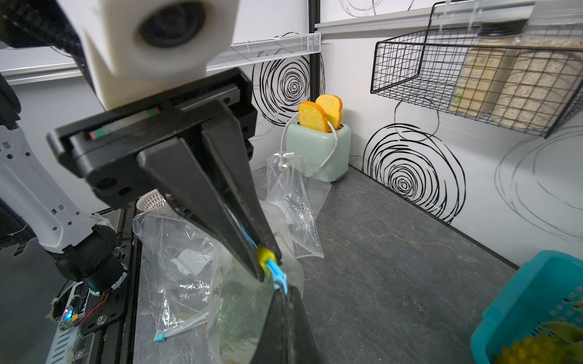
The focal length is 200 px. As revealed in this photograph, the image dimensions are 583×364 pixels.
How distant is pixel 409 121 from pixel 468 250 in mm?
322

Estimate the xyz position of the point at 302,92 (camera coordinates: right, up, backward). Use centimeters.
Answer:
(7.0, 34.1, -83.7)

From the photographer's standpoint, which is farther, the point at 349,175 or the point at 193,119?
the point at 349,175

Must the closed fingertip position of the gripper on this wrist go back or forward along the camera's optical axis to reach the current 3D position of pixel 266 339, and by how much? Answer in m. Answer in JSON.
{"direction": "back", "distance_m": 0.032}

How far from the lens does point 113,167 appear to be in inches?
3.53

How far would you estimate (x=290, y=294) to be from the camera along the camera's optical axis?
0.085 meters

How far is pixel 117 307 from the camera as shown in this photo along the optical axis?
40.7cm

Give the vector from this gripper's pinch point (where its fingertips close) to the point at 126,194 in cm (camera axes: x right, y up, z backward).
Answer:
(-8.9, 4.4, -1.8)

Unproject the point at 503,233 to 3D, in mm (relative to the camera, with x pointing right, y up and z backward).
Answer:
(480, -107, -447)

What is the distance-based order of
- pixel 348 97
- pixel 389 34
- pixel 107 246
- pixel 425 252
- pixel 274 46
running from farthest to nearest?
1. pixel 348 97
2. pixel 274 46
3. pixel 389 34
4. pixel 425 252
5. pixel 107 246

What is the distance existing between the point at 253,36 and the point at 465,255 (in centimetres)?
80.6

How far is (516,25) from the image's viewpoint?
23.5 cm

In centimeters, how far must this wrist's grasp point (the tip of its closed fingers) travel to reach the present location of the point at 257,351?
3.7

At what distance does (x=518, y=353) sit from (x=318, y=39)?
0.813 meters

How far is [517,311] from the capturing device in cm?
28.4

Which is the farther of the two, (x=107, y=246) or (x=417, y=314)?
(x=107, y=246)

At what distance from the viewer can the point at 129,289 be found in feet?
1.466

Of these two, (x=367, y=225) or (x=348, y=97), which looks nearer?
(x=367, y=225)

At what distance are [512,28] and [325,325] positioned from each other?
1.535 feet

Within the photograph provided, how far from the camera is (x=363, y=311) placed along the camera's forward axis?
1.230ft

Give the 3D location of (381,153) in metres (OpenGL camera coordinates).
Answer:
(0.317, 0.083, -0.671)

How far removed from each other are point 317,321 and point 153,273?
15.07 inches

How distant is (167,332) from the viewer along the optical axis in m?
0.374

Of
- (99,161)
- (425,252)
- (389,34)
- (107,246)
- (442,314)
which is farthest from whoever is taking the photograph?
(389,34)

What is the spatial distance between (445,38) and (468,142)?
21.3 cm

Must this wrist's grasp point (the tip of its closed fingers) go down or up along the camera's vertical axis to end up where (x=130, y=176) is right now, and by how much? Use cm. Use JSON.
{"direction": "up", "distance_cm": 5.3}

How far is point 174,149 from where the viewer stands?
9.5cm
